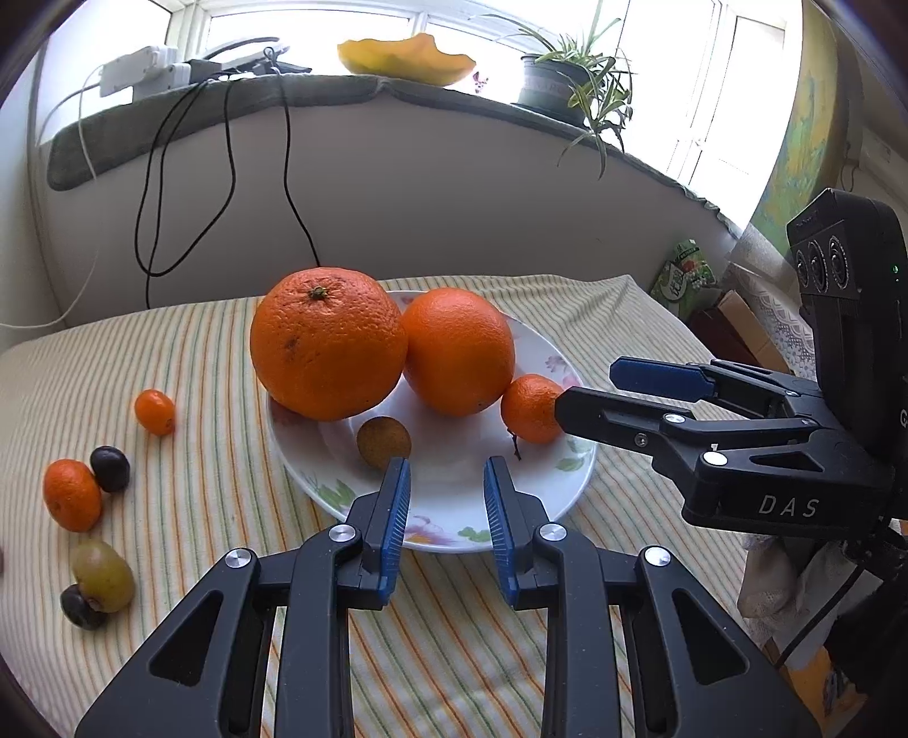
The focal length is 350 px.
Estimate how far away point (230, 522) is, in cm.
13.3
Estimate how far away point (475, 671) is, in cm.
10.6
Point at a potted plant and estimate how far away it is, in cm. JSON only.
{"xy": [575, 93], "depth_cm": 31.5}
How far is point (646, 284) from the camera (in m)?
0.743
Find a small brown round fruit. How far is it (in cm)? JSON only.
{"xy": [383, 436], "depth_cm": 16.0}
